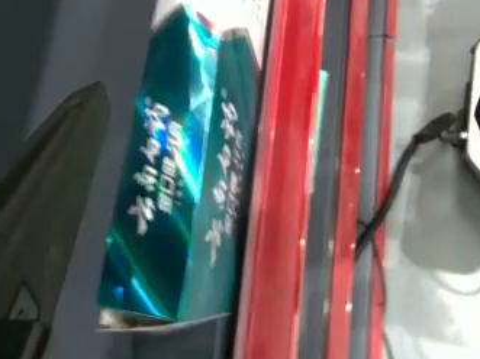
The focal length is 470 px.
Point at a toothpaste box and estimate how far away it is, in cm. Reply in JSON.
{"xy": [173, 262], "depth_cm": 17.8}
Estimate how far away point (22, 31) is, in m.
0.290
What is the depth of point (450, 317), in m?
1.001
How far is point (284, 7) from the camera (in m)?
0.246
